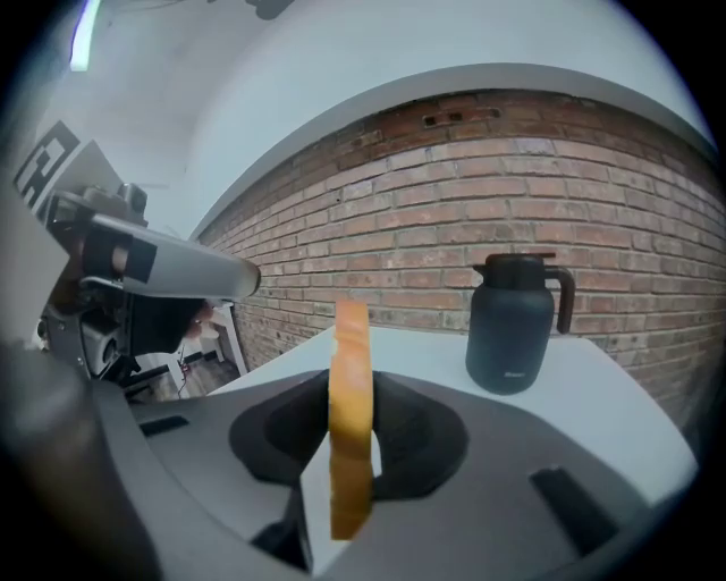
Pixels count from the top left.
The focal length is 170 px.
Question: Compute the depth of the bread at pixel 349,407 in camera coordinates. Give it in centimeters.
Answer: 8.6cm from the camera.

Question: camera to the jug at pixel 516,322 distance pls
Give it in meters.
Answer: The camera is 0.181m from the jug at pixel 516,322.

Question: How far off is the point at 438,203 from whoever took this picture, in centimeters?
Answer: I'd say 40.1cm.

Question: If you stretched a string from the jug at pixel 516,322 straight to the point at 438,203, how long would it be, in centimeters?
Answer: They're about 34.9cm apart.

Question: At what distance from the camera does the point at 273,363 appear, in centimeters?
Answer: Estimated at 36.8cm.

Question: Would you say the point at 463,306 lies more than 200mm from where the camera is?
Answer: Yep.

